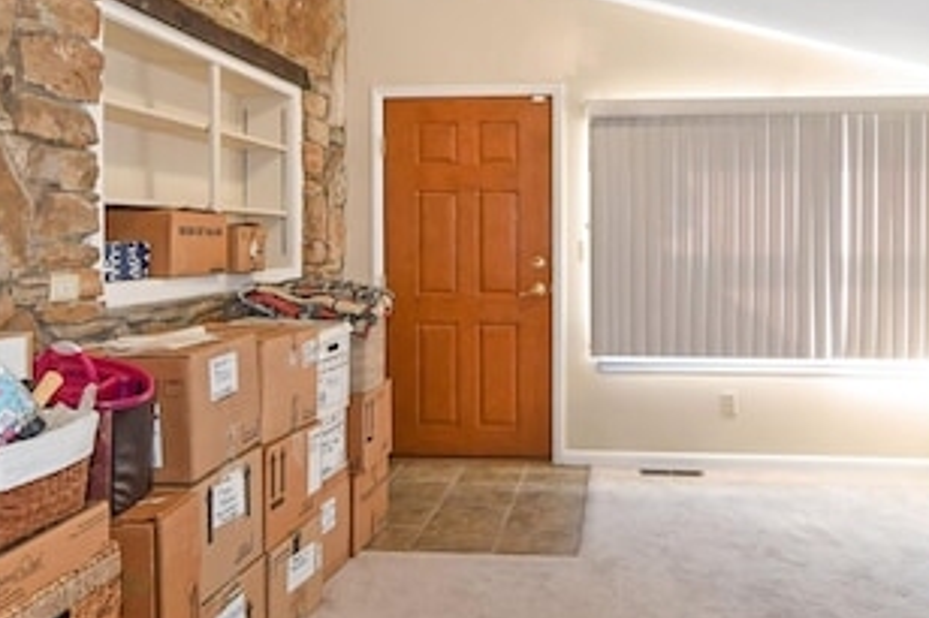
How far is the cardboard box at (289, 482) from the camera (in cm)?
285.2
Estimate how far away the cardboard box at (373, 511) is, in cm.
365.0
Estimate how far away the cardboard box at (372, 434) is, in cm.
370.1
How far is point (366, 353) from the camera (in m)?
3.712
